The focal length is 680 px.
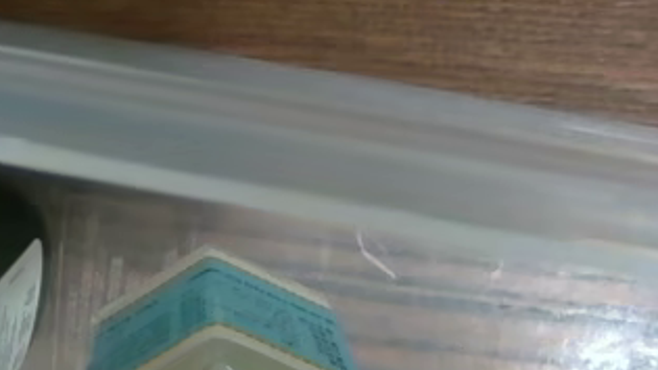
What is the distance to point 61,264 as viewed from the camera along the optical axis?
0.485 ft

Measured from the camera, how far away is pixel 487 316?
15.7 centimetres

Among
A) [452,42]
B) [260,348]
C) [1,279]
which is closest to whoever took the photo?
[260,348]

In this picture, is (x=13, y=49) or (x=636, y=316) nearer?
(x=13, y=49)

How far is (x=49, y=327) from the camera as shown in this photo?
0.153m

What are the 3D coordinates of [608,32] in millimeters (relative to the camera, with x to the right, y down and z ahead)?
(52, -29, 139)

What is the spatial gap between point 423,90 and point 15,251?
0.086 m

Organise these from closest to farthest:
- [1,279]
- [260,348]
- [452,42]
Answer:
[260,348], [1,279], [452,42]

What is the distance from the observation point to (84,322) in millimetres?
153

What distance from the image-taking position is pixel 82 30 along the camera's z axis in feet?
0.438

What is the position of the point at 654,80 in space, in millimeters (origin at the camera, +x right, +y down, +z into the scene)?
(61, -20, 143)

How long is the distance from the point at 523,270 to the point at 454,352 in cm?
2.4

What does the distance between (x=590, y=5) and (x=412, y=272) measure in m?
0.063

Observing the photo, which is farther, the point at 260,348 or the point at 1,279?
the point at 1,279

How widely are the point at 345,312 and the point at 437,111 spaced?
1.91 inches

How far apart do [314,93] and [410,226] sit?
0.115 ft

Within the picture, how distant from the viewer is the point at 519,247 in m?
0.152

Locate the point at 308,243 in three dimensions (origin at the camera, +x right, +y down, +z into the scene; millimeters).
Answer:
(-5, 13, 150)

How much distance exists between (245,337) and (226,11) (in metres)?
0.076

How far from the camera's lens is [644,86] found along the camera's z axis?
14.3 centimetres

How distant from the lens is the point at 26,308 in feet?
0.425

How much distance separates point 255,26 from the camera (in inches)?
5.33
